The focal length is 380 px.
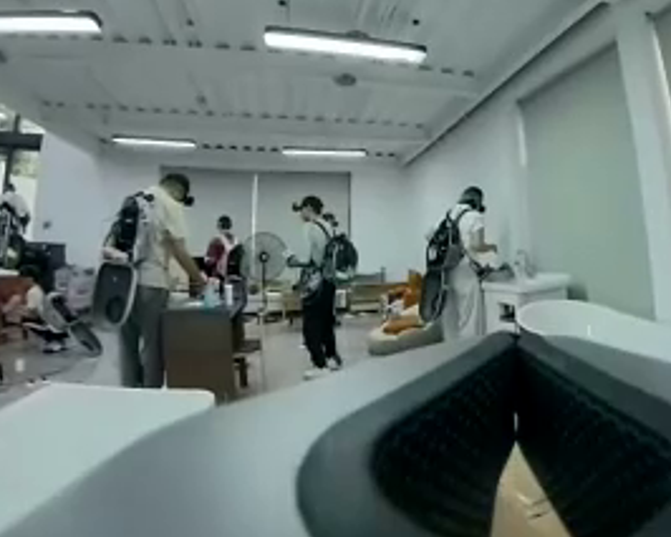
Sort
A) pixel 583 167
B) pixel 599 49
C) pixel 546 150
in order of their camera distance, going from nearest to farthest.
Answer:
1. pixel 599 49
2. pixel 583 167
3. pixel 546 150

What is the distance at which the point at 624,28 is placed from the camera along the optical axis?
5.293 feet

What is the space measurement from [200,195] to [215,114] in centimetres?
111.6

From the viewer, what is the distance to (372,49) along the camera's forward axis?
247.1cm

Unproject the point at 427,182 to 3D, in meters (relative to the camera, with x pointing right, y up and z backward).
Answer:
(1.283, 1.217, -5.396)

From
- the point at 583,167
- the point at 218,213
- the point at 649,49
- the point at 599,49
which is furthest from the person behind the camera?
the point at 218,213

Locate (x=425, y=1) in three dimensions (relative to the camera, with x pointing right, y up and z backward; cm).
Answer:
(51.5, 192.5, -230.3)

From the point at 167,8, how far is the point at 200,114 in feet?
7.596

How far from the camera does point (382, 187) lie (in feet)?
17.082

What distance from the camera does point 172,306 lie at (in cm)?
280.9

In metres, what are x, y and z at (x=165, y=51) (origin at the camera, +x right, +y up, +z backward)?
(-1.689, 1.801, -3.285)

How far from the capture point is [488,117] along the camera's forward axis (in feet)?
12.154

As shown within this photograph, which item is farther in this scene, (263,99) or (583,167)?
(263,99)

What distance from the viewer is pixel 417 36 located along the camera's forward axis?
282.7 cm

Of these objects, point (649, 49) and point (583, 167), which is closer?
point (649, 49)

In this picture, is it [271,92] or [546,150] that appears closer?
[546,150]

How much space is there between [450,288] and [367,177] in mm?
2507

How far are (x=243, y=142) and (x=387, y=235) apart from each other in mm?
2307

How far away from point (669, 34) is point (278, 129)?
454.4 centimetres

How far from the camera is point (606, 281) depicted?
7.844 ft

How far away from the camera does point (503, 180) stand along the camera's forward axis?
3535 mm

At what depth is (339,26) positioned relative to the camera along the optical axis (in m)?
2.779

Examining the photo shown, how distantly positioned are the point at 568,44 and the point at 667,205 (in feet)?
5.324
